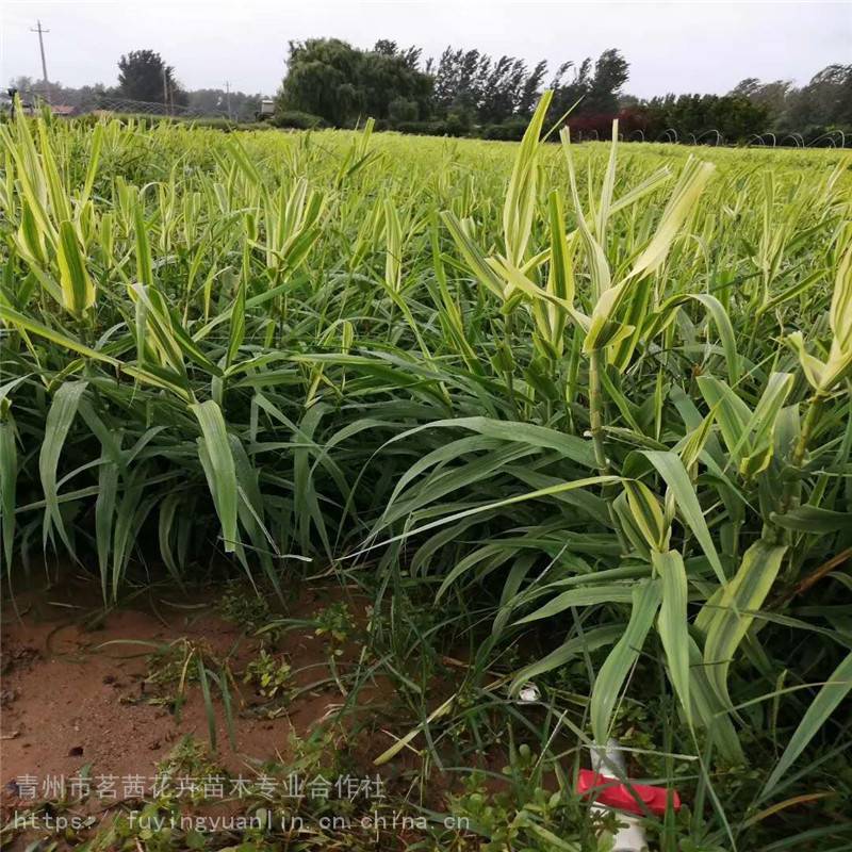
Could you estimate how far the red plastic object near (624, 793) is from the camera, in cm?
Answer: 114.6
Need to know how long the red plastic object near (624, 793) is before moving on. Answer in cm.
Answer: 12.0
